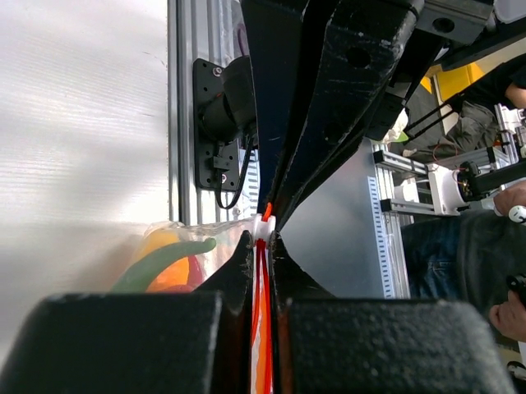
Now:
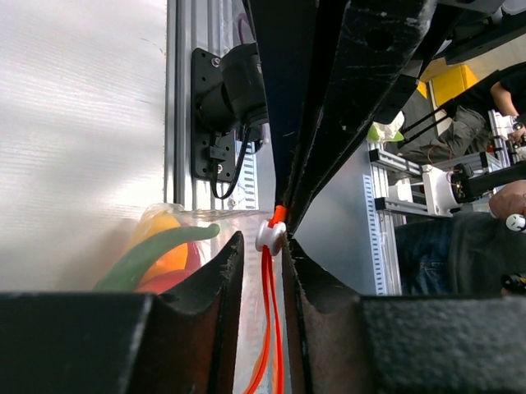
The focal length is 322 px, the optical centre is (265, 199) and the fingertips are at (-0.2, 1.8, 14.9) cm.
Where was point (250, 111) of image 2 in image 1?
[252, 122]
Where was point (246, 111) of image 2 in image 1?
[249, 122]
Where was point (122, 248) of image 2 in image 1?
[125, 264]
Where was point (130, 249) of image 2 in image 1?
[131, 265]
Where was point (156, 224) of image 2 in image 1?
[156, 240]
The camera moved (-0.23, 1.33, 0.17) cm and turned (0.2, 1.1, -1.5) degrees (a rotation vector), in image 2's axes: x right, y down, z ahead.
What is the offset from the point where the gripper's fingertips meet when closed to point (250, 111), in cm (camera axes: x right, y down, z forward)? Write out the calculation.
Same point in image 1: (252, 122)
Lens distortion: small
Without the rotation = (252, 122) rotated by (-0.2, -1.1, 1.5) degrees = (248, 123)
Shift in y = 123 - 111 = 12 px
Pixels from centre = 123 - 199 = -76 px
Depth = (focal length · move down - pixels from centre · move ahead) / shift = (322 · 1.33 - (-76) · 0.17) / 12 = (428.26 - (-12.92)) / 12 = 441.18 / 12 = 36.8 cm
Right of the camera = (x - centre x) · depth / focal length = (250 - 265) · 36.8 / 322 = -1.7 cm
Down from the camera = (y - centre y) · depth / focal length = (111 - 199) · 36.8 / 322 = -10.1 cm
From the fingertips = (right, down, depth) - fingertips = (-1.7, -10.1, 36.8) - (-0.2, 1.8, 14.9) = (-1.5, -11.9, 21.9) cm
Between the fingers? no
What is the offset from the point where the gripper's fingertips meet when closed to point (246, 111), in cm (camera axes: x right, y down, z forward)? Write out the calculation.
Same point in image 1: (249, 122)
Lens distortion: small
Without the rotation = (249, 122) rotated by (-0.2, -1.1, 1.5) degrees = (245, 123)
Shift in y = 123 - 111 = 12 px
Pixels from centre = 123 - 199 = -76 px
Depth = (focal length · move down - pixels from centre · move ahead) / shift = (322 · 1.33 - (-76) · 0.17) / 12 = (428.26 - (-12.92)) / 12 = 441.18 / 12 = 36.8 cm
Right of the camera = (x - centre x) · depth / focal length = (246 - 265) · 36.8 / 322 = -2.2 cm
Down from the camera = (y - centre y) · depth / focal length = (111 - 199) · 36.8 / 322 = -10.1 cm
From the fingertips = (right, down, depth) - fingertips = (-2.2, -10.1, 36.8) - (-0.2, 1.8, 14.9) = (-2.0, -11.9, 21.9) cm
Between the fingers? no
